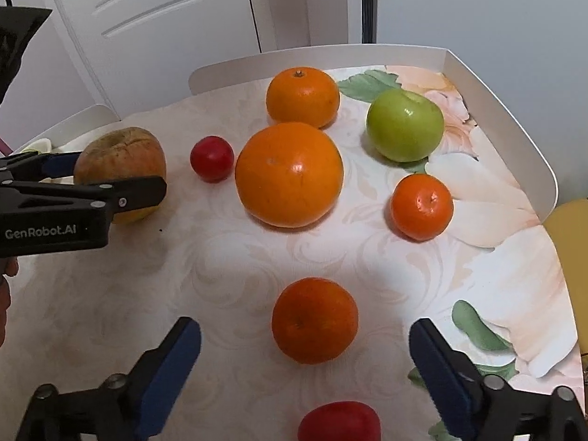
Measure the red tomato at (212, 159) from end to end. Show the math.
Real span ≈ 3.1 cm
Edges: (197, 175), (229, 143)
Span in pixels = √((229 - 197)² + (175 - 143)²) = 45 px
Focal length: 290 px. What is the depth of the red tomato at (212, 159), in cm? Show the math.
Distance from the camera = focal length × real span / span in pixels = 290 × 3.1 / 45 = 20.0 cm
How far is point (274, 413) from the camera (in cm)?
12.1
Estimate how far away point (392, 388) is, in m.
0.121
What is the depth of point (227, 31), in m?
0.845
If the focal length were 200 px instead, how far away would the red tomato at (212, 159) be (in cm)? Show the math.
Distance from the camera = focal length × real span / span in pixels = 200 × 3.1 / 45 = 13.8 cm
